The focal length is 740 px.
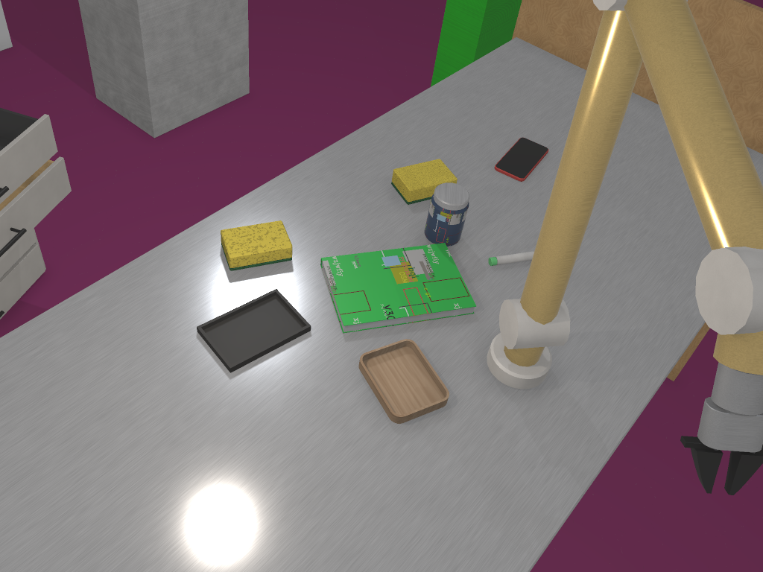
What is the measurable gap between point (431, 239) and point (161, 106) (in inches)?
68.43

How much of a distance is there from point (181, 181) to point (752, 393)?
2300mm

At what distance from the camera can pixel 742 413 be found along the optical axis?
668 mm

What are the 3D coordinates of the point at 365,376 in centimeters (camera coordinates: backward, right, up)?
(-115.1, -2.5, -14.2)

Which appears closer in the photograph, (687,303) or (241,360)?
(241,360)

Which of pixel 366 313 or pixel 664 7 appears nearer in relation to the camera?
pixel 664 7

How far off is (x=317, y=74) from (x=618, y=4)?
2.607m

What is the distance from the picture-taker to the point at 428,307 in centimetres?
125.0

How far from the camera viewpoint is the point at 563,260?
1018 millimetres

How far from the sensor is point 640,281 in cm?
138.6

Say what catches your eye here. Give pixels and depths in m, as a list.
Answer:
- tray (403, 380): 1.157 m
- marker (510, 258): 1.367 m

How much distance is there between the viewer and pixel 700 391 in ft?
7.409

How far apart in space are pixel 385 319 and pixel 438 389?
0.497ft

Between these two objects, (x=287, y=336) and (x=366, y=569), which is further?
(x=287, y=336)

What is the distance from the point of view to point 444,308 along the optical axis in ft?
4.109

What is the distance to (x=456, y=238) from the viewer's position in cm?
137.7

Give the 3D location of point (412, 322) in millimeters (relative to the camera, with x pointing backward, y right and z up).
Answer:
(-1247, 52, -63)

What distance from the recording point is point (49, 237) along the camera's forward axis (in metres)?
2.379
